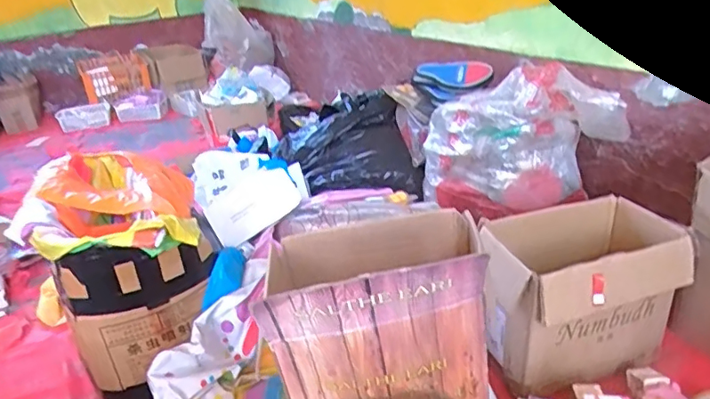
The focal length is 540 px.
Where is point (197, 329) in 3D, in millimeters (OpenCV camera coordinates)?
(-335, 276, 1153)

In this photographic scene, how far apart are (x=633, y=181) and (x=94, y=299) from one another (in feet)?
4.784

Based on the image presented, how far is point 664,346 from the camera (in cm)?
124.7

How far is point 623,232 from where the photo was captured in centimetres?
126.7

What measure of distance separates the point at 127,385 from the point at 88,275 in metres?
0.299

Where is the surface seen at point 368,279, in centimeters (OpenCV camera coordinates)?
(1.7, 9.6, 65.8)

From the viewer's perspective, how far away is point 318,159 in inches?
69.92

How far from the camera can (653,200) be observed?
61.81 inches

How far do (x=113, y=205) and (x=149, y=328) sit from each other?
0.980 feet

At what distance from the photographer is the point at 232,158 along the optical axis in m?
1.791

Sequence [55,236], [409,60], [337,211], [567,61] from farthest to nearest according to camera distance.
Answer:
[409,60]
[567,61]
[337,211]
[55,236]

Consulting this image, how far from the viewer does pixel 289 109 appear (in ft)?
8.695

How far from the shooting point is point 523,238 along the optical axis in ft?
4.012

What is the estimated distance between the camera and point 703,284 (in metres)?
1.159

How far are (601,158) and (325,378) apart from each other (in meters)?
1.268

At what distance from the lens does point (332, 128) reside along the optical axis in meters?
1.786

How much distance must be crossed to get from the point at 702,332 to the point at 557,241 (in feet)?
1.206

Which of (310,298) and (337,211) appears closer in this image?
(310,298)

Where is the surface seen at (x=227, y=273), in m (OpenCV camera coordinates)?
(-0.283, 0.164, 1.204)

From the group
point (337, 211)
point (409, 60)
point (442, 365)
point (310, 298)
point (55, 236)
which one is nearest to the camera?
point (310, 298)

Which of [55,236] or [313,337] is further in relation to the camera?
[55,236]

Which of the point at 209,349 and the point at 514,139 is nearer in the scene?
the point at 209,349

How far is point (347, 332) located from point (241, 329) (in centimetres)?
54.4
